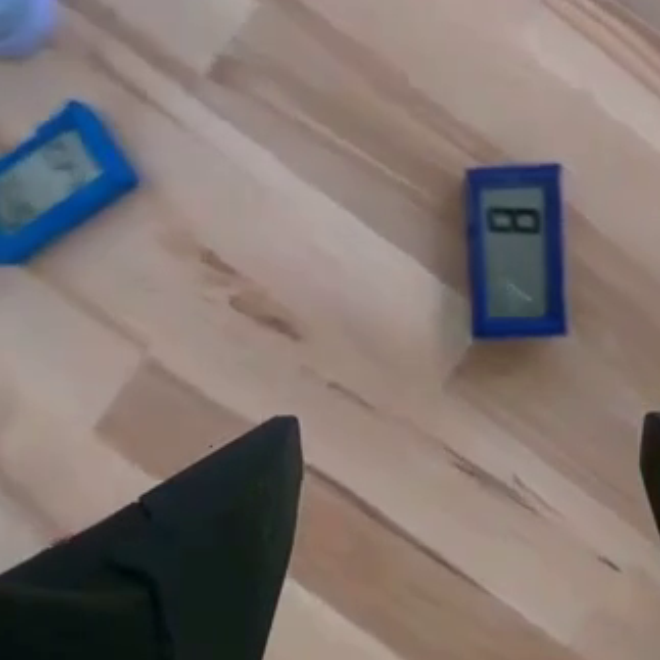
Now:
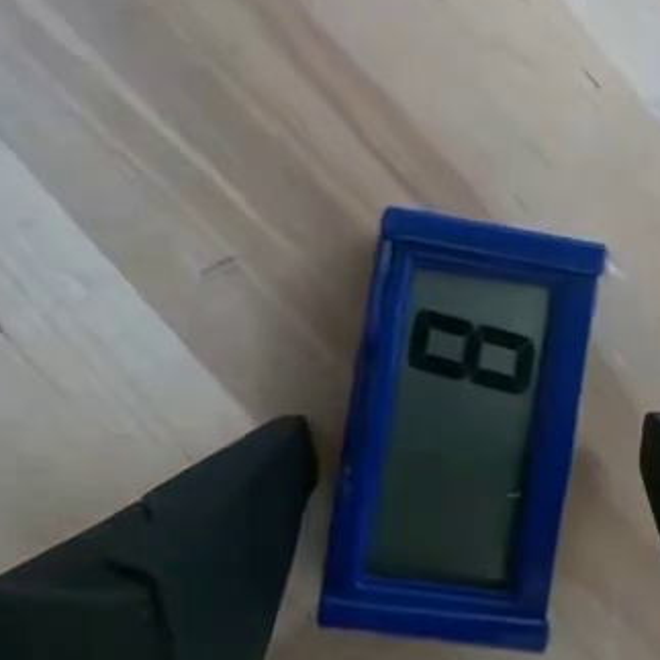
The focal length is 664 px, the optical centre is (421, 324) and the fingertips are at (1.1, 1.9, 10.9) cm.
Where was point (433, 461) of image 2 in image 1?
[502, 265]
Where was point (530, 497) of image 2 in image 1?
[550, 276]
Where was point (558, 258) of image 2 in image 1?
[542, 172]
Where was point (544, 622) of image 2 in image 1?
[565, 324]
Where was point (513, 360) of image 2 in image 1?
[532, 220]
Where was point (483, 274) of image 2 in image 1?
[512, 187]
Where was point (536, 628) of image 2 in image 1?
[558, 322]
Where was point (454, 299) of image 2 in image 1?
[502, 200]
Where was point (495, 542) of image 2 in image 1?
[540, 297]
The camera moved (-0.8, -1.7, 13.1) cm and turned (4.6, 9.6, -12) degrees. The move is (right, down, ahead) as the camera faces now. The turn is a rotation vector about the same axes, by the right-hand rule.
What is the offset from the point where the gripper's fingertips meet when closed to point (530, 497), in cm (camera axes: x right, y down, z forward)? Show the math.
Same point in image 1: (550, 276)
Lens distortion: small
Corrected for the turn = (550, 276) rotated by (-4.6, -9.6, 12) degrees = (439, 345)
Parallax in y = 345 - 497 = -152 px
Pixels from centre = 345 - 324 = 21 px
Depth = (focal length * move down - pixels from centre * move ahead) / parallax = (664 * (-1.7) - 21 * 13.1) / (-152) = (-1128.8 - 275.1) / (-152) = -1403.9 / (-152) = 9.2 cm
Right of the camera = (x - centre x) * depth / focal length = (530 - 421) * 9.2 / 664 = 1.5 cm
Down from the camera = (y - centre y) * depth / focal length = (497 - 324) * 9.2 / 664 = 2.4 cm
From the fingertips = (right, down, depth) - fingertips = (1.5, 2.4, 9.2) - (1.1, 1.9, 10.9) = (0.4, 0.5, -1.7) cm
If I closed now, would that point be between the fingertips? yes
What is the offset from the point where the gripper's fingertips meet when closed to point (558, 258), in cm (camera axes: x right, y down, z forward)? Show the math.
Same point in image 1: (542, 172)
Lens distortion: small
Corrected for the turn = (542, 172) rotated by (-4.6, -9.6, 12) degrees = (452, 245)
Parallax in x = 452 - 558 = -106 px
Pixels from centre = 452 - 421 = 31 px
Depth = (focal length * move right - pixels from centre * move ahead) / parallax = (664 * (-0.8) - 31 * 13.1) / (-106) = (-531.2 - 406.1) / (-106) = -937.3 / (-106) = 8.8 cm
Right of the camera = (x - centre x) * depth / focal length = (558 - 421) * 8.8 / 664 = 1.8 cm
Down from the camera = (y - centre y) * depth / focal length = (258 - 324) * 8.8 / 664 = -0.9 cm
From the fingertips = (right, down, depth) - fingertips = (1.8, -0.9, 8.8) - (1.1, 1.9, 10.9) = (0.7, -2.8, -2.1) cm
If I closed now, would that point be between the fingertips? no
